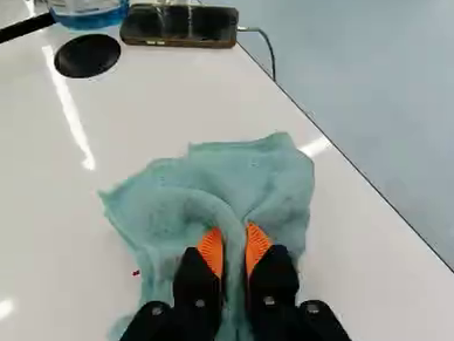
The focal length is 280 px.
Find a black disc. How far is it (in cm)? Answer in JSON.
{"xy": [89, 55], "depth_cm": 37.9}
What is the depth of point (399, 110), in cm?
136.3
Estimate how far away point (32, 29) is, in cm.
41.9
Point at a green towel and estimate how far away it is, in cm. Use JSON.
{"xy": [227, 184], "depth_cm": 16.6}
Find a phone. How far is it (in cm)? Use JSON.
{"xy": [157, 26], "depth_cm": 39.3}
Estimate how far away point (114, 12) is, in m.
0.394
